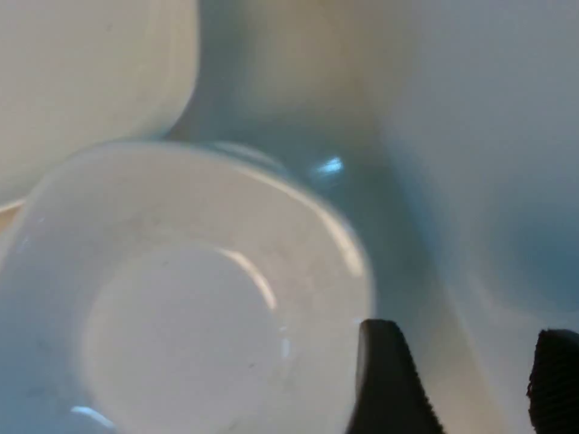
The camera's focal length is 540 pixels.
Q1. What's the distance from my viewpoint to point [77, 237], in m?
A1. 0.180 metres

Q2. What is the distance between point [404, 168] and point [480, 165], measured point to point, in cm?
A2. 3.2 centimetres

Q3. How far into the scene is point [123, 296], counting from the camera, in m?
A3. 0.194 metres

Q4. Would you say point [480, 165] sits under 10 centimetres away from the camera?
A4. no

